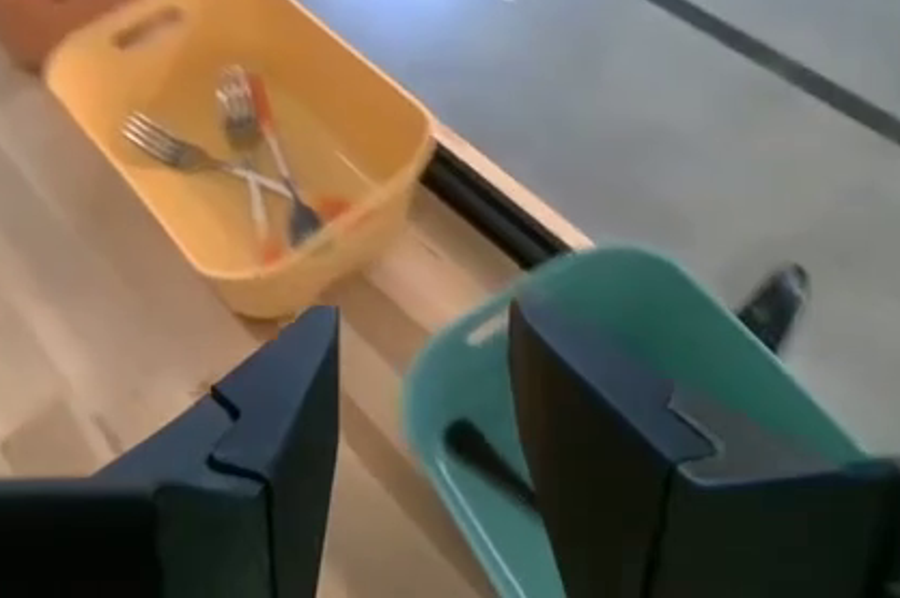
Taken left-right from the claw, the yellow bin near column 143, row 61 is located 15.0 cm left.
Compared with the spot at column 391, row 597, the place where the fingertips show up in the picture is higher.
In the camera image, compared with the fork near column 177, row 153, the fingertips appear lower.
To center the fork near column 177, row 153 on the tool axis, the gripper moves 12.8 cm left and 6.7 cm down.
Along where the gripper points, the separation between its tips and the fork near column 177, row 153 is 33.6 cm.
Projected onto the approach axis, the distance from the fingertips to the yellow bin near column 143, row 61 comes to 35.4 cm.
